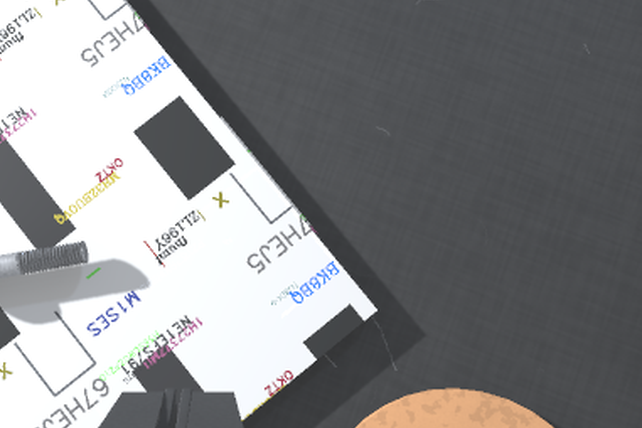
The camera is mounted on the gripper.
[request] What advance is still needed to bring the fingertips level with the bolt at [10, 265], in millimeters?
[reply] Still 109 mm.
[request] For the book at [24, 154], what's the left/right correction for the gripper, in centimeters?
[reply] Close to 6.6 cm to the left.
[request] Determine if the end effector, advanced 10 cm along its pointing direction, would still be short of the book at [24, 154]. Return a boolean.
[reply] true
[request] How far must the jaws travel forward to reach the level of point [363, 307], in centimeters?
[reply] That'd be 11.4 cm.
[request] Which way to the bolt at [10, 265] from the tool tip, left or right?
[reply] left
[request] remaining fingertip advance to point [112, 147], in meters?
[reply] Still 0.137 m.
